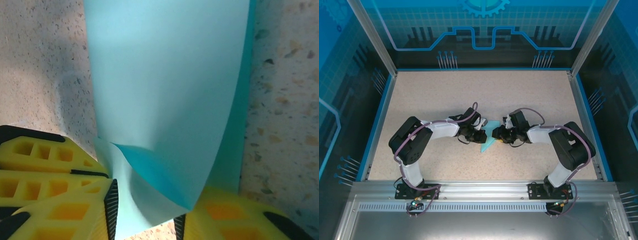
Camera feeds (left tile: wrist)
fingertips → the paper at pixel x=168, y=56:
56 millimetres
